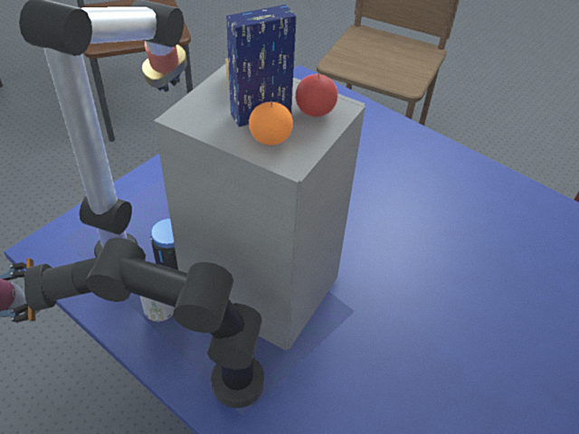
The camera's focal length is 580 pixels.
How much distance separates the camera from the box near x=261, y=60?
88.8 cm
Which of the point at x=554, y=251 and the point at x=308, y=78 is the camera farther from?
the point at x=554, y=251
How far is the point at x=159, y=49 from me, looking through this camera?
120.0 cm
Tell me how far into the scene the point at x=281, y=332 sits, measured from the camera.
119.8 cm
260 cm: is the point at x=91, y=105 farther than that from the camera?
no
